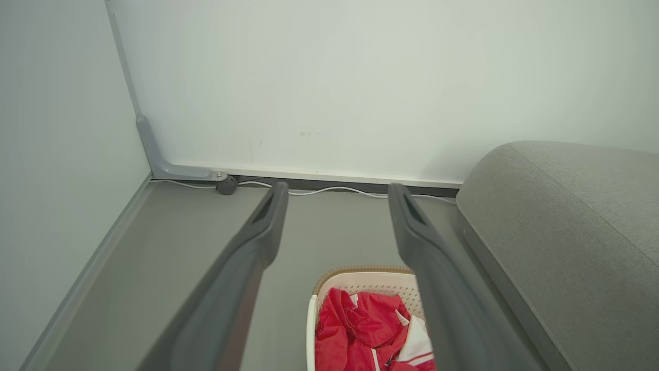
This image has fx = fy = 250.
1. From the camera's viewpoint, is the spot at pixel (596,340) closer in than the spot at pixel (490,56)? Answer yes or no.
Yes
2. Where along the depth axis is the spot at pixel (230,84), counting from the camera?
22.0 inches
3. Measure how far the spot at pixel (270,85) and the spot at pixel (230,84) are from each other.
3.4 inches
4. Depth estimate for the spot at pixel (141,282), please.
18.6 inches
